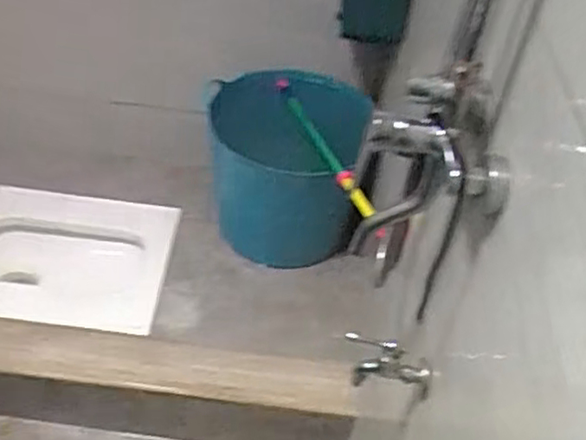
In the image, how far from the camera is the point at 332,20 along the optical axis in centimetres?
146.0

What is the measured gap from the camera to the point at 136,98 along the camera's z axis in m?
1.96

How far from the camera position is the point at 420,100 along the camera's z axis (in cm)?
72.1

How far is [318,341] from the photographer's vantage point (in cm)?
153.6

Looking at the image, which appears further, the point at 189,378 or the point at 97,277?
the point at 97,277

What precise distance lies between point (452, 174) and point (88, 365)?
3.392 ft

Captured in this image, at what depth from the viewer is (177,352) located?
148.6cm

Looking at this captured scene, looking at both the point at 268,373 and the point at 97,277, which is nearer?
the point at 268,373

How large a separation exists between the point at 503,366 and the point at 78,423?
0.92 meters

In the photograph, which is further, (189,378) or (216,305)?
(216,305)

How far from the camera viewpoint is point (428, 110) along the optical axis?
0.74 meters

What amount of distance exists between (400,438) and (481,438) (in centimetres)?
16.4

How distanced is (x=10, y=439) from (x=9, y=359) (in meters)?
0.20

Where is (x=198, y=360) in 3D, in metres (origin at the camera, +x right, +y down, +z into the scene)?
(-0.201, 0.300, 1.469)

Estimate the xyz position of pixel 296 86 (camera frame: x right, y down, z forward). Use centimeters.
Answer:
(0.8, -32.4, 167.9)

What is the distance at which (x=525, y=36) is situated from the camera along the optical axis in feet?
2.30

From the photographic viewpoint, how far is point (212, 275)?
5.414 feet

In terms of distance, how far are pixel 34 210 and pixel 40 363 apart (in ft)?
1.59

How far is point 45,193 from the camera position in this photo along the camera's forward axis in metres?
1.79

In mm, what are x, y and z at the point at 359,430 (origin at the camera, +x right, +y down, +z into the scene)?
(140, 444, 1470)

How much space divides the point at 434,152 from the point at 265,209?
0.91 metres
